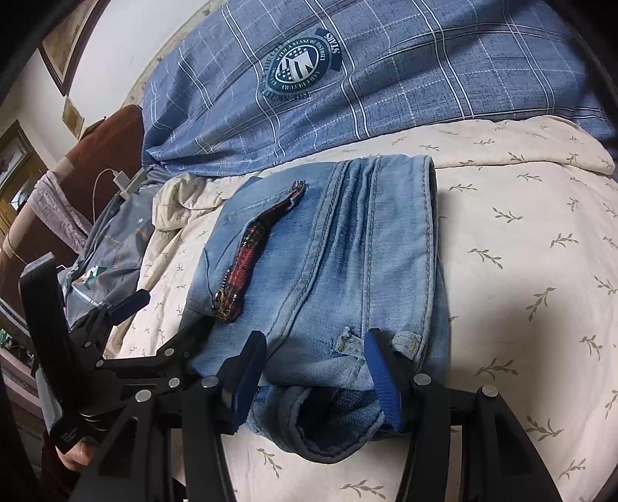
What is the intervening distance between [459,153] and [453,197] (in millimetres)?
75

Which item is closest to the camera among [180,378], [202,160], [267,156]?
[180,378]

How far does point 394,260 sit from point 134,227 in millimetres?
587

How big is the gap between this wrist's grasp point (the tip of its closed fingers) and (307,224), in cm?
7.5

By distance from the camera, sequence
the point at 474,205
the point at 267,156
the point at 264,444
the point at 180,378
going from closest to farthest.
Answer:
the point at 180,378 → the point at 264,444 → the point at 474,205 → the point at 267,156

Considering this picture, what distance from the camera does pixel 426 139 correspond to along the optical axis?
23.6 centimetres

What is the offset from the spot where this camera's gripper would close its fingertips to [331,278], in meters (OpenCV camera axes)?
(0.009, -0.032, 0.010)

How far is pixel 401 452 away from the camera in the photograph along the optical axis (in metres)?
0.098

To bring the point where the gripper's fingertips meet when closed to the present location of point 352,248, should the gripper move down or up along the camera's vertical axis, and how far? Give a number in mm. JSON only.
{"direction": "up", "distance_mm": 51}

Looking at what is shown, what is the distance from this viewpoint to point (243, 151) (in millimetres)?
417

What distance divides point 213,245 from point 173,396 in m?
0.159

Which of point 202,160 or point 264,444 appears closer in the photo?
point 264,444

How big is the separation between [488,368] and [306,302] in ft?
0.378

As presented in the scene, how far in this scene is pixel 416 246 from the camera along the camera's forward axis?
122 mm

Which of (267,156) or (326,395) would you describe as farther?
(267,156)

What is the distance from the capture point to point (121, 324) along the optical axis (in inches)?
12.83

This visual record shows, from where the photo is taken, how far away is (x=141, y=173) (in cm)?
55.3

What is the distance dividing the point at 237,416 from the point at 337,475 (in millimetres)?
91

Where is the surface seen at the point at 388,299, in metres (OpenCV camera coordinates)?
(0.038, 0.014, 0.116)

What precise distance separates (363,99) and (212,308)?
1.144 feet

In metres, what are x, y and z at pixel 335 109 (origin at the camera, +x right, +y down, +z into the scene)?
(0.035, -0.255, 0.306)

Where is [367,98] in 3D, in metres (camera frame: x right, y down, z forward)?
(0.083, -0.263, 0.282)

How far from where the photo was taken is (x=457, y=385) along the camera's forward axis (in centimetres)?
10.4

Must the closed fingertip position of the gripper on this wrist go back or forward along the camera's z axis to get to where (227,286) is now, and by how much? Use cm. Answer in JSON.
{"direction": "forward", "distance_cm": 2.6}

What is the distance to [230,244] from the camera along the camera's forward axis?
185mm

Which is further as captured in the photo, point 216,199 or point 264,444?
point 216,199

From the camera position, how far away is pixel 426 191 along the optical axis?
126 millimetres
